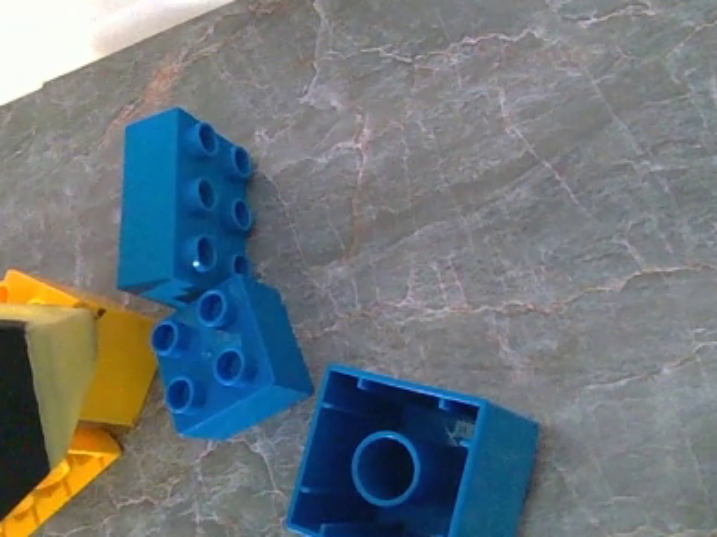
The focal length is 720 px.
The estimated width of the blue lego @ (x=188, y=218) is 36 mm.
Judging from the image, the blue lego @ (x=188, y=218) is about 50 mm long.
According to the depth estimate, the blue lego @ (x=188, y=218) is 186 mm from the camera.
